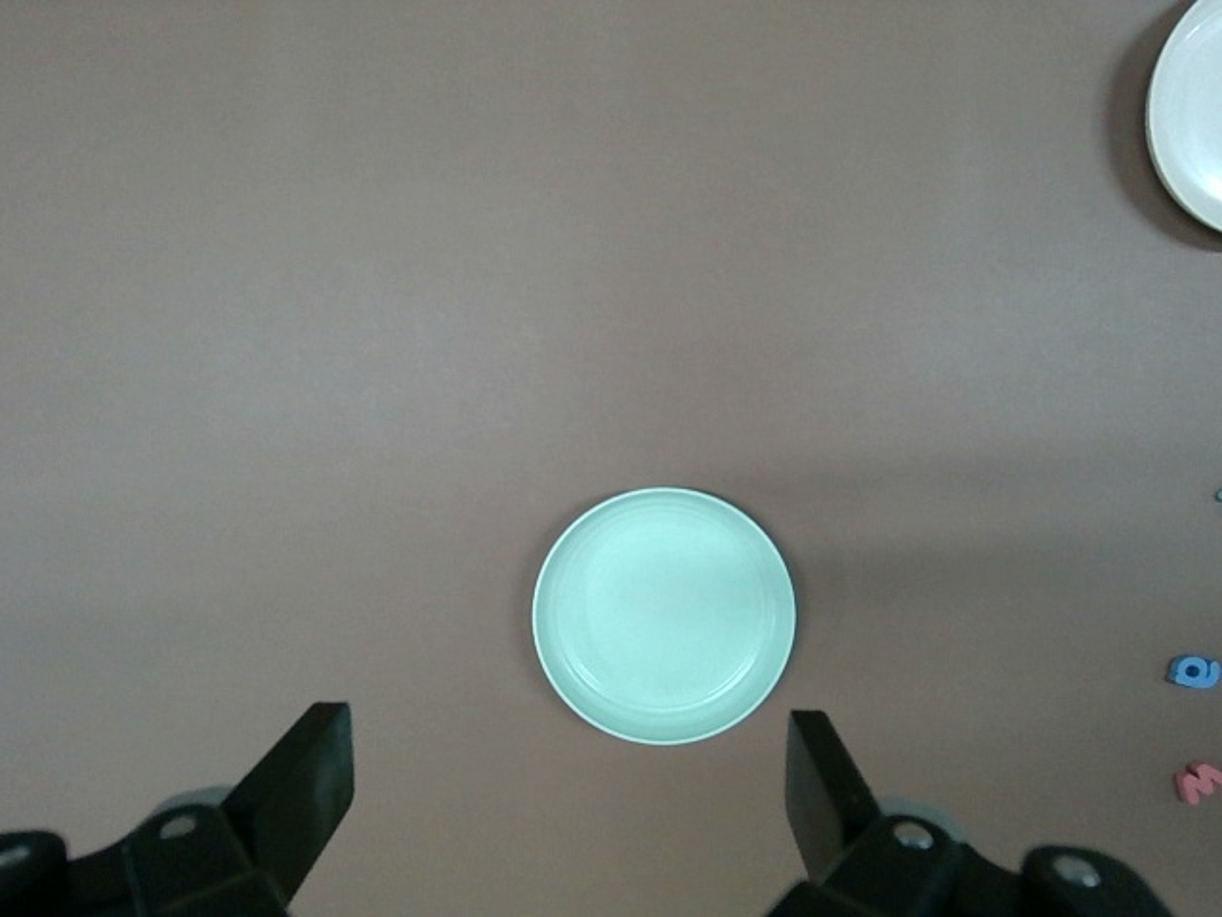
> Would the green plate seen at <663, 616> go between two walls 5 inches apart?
no
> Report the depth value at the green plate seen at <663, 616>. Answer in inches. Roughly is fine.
It's about 23 inches away.
